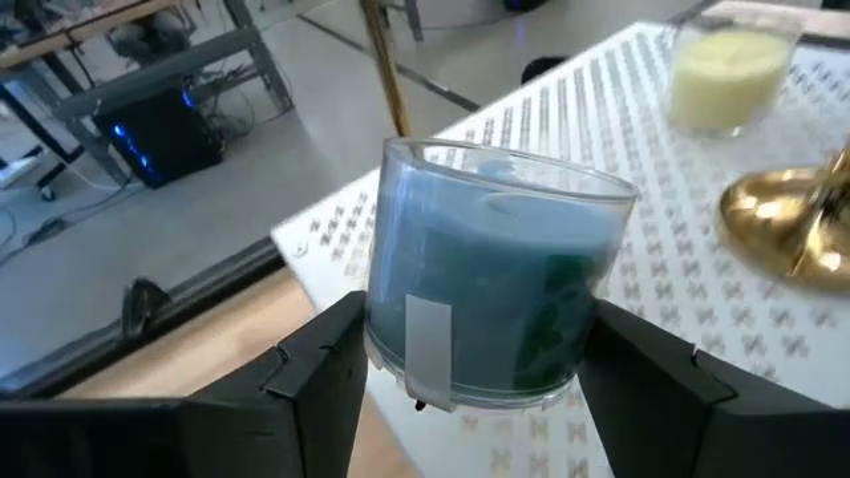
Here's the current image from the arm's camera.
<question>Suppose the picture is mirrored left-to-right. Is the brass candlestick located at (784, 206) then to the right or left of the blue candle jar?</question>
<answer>Left.</answer>
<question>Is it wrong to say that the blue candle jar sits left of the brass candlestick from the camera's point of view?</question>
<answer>No.</answer>
